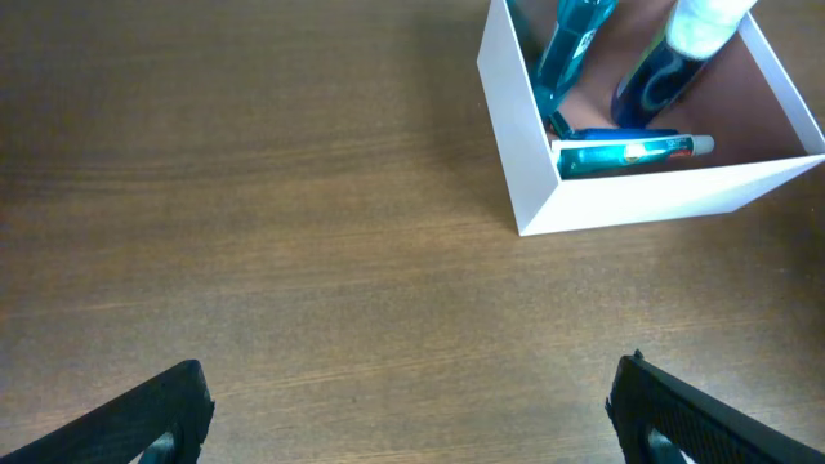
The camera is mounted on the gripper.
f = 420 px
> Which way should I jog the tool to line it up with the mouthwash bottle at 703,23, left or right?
Right, as far as I can tell.
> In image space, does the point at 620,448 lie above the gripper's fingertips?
No.
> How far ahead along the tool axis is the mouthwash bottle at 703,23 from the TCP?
Something like 0.266 meters.
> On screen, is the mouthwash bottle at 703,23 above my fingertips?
Yes.
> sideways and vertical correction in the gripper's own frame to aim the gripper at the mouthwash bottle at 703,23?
It's 0.210 meters right and 0.076 meters up.
